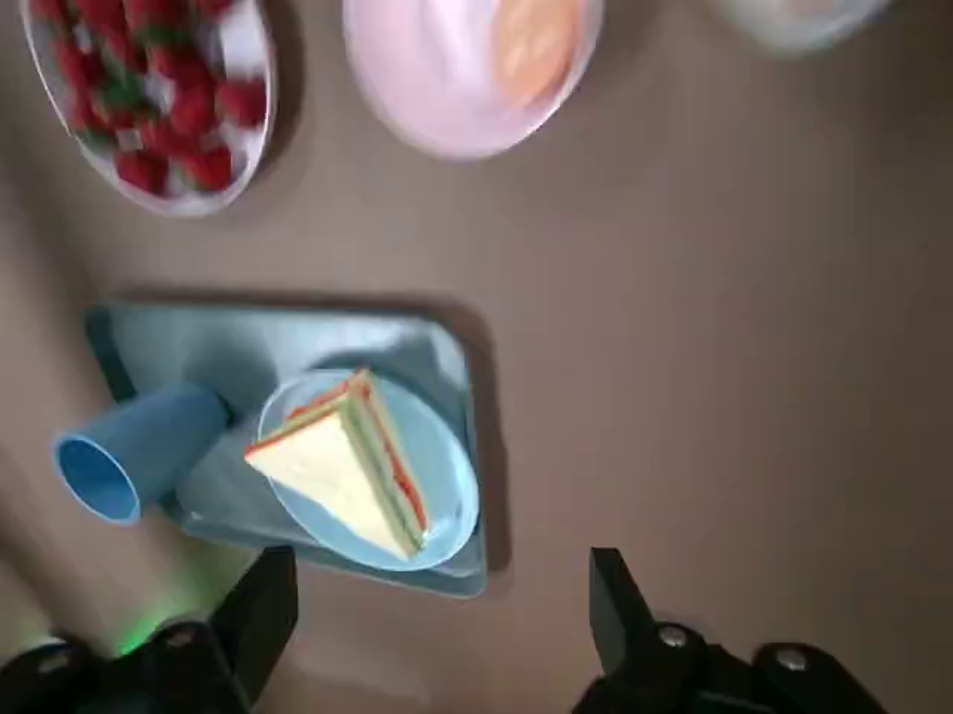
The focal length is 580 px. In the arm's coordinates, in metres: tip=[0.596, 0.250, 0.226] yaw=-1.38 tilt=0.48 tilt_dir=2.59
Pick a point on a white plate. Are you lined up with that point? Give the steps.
White plate: at (243, 33)
Going straight down, the gripper lands at: (588, 293)
Gap right in the image ≈ -0.210 m
Gap up in the image ≈ 0.141 m
Image right, in the arm's axes = (cos(yaw), sin(yaw)) = (cos(-1.38), sin(-1.38)) = (0.190, -0.982)
Image up, in the arm's axes = (-sin(yaw), cos(yaw)) = (0.982, 0.190)
Move = gap right * image right + gap up * image up = -0.210 * (0.190, -0.982) + 0.141 * (0.982, 0.190) = (0.099, 0.233) m
New position = tip + move = (0.596, 0.250) + (0.099, 0.233) = (0.695, 0.483) m
Distance to move = sqrt(0.099^2 + 0.233^2) = 0.253 m
Lined up (within 0.02 m)? 0.253 >= 0.02, so no
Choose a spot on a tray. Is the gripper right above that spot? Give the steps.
Tray: at (240, 350)
Going straight down, the gripper lands at: (588, 293)
Gap right in the image ≈ -0.266 m
Gap up in the image ≈ -0.075 m
Image right, in the arm's axes = (cos(yaw), sin(yaw)) = (cos(-1.38), sin(-1.38)) = (0.190, -0.982)
Image up, in the arm's axes = (-sin(yaw), cos(yaw)) = (0.982, 0.190)
Move = gap right * image right + gap up * image up = -0.266 * (0.190, -0.982) + (-0.075) * (0.982, 0.190) = (-0.124, 0.247) m
New position = tip + move = (0.596, 0.250) + (-0.124, 0.247) = (0.472, 0.497) m
Distance to move = sqrt((-0.124)^2 + 0.247^2) = 0.276 m
Lined up (within 0.02 m)? 0.276 >= 0.02, so no
